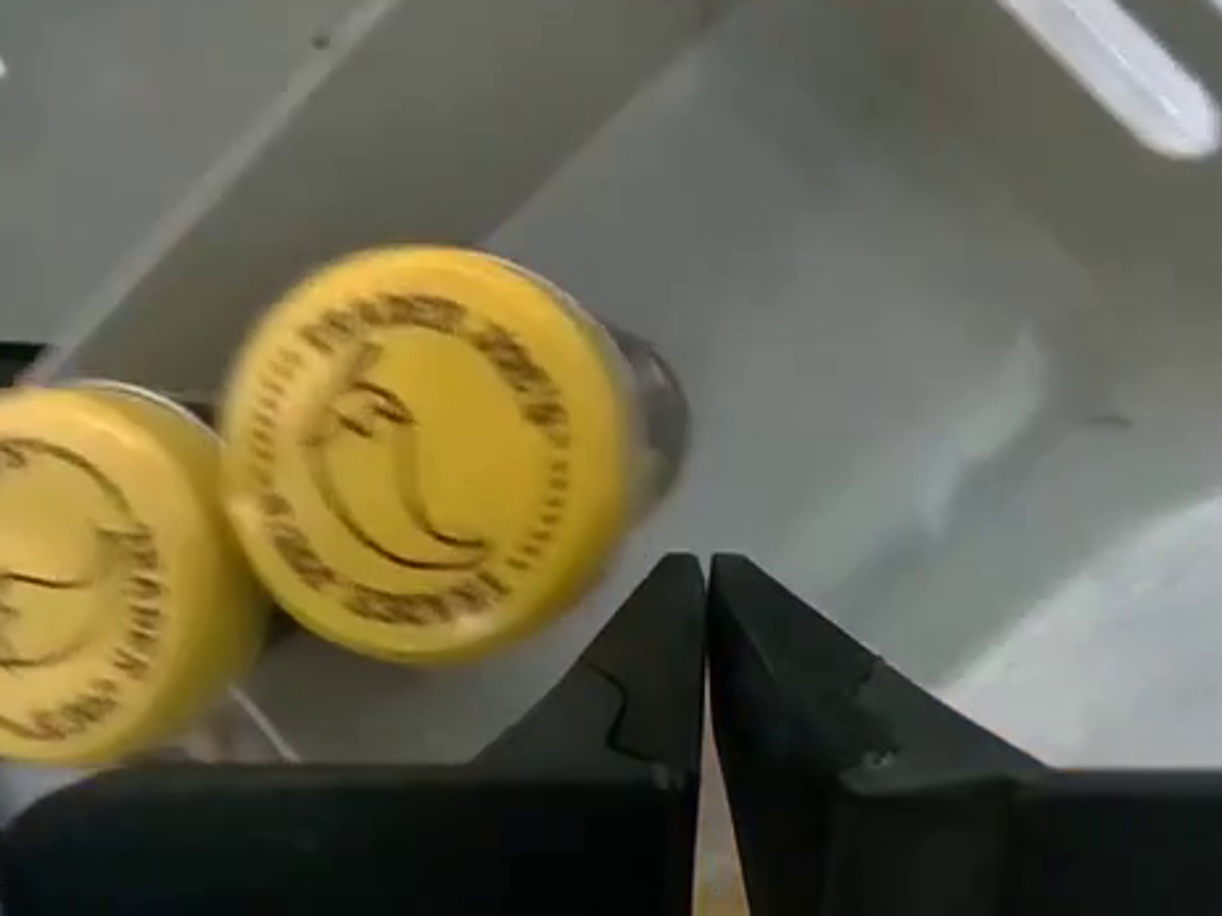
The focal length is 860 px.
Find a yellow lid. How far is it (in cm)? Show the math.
Pixel: (428, 423)
Edges: (427, 249), (427, 661)
Apparent size = 661 - 249 = 412 px
Physical size ≈ 4.6 cm
Distance from the camera = focal length * physical size / apparent size = 860 * 4.6 / 412 = 9.6 cm
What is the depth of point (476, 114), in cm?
16.3
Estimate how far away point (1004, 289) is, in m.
0.187
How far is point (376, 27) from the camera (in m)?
0.130
